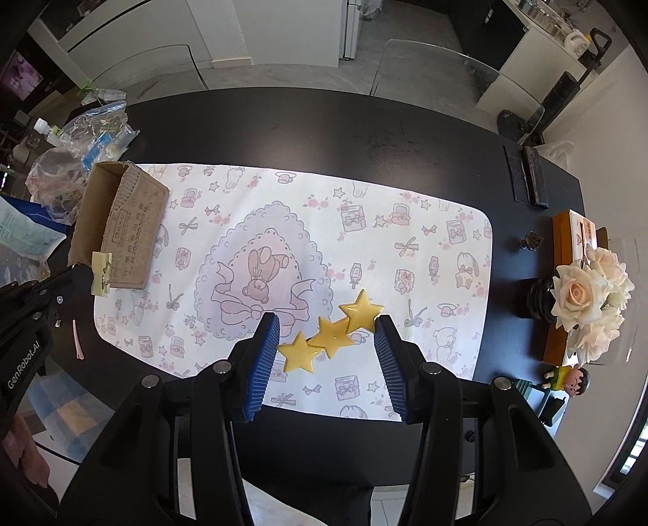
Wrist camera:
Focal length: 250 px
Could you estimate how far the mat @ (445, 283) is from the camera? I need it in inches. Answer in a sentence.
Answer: From the viewpoint of this photo, the mat @ (445, 283) is 15.1 inches away.
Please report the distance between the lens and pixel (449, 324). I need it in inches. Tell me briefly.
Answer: The camera depth at pixel (449, 324) is 14.8 inches.
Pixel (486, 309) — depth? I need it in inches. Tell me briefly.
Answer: Pixel (486, 309) sits 14.9 inches from the camera.
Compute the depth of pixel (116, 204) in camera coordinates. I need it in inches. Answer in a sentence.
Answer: The distance between the camera and pixel (116, 204) comes out to 10.5 inches.
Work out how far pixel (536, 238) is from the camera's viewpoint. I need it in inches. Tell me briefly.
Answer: The distance from the camera to pixel (536, 238) is 13.6 inches.
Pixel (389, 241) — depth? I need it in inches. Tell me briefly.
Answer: The range from the camera to pixel (389, 241) is 15.5 inches.
